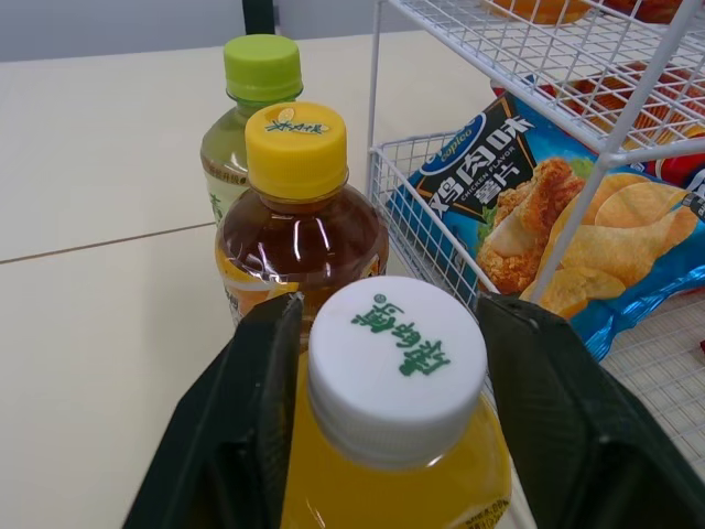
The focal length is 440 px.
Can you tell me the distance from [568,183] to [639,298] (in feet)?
0.197

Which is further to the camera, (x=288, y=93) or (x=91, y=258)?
(x=91, y=258)

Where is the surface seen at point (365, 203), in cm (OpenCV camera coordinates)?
(0.3, -2.2, 15.2)

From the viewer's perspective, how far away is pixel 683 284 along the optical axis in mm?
188

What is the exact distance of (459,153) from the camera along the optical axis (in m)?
0.260

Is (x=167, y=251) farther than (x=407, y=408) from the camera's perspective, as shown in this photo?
Yes

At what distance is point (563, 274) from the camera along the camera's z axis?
19.0 centimetres

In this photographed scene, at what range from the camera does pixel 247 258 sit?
139 millimetres

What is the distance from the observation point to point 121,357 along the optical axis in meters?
0.245

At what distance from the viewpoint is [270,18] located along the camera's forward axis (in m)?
0.726

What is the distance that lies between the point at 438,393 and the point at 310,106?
9.5 centimetres

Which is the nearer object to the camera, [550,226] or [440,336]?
[440,336]

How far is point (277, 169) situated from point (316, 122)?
0.061ft

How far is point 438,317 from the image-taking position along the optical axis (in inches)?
3.34

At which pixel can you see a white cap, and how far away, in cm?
(397, 363), 7.7 cm

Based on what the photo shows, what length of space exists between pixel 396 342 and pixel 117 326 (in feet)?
0.778

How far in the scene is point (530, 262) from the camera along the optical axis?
0.210m

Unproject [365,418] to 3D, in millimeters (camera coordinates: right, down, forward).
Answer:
(1, 25, 71)
